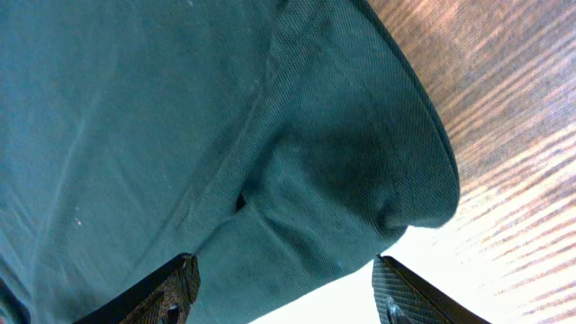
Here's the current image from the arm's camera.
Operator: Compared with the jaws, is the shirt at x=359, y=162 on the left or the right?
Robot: right
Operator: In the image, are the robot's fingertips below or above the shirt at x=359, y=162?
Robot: below
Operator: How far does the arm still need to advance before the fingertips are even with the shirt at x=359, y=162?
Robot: 1.4 inches
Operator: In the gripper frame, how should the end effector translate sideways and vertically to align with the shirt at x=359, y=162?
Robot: 1.2 inches right / 0.8 inches up
